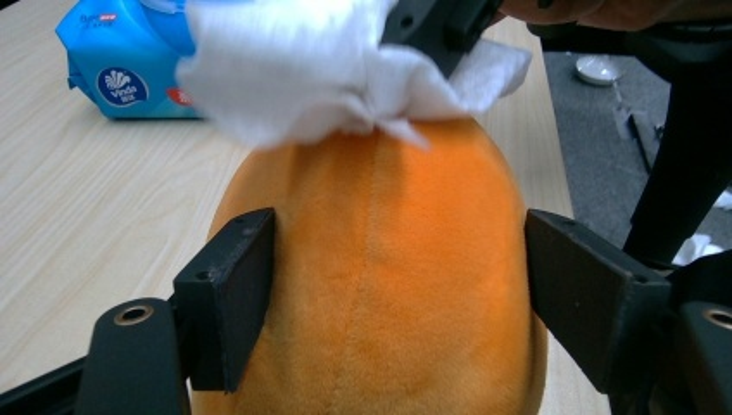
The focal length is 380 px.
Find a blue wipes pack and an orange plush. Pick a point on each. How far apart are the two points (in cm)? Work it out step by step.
Blue wipes pack: at (125, 37), depth ≈ 24.3 cm
Orange plush: at (403, 332), depth ≈ 7.0 cm
Gap across the image ≈ 21.2 cm
Depth gap = 24.3 - 7.0 = 17.3 cm
Distance = √(gap across the image² + depth gap²) = √(21.2² + 17.3²) = 27.4 cm
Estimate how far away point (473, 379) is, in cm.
6.9
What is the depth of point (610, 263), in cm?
6.4
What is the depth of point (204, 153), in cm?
26.2
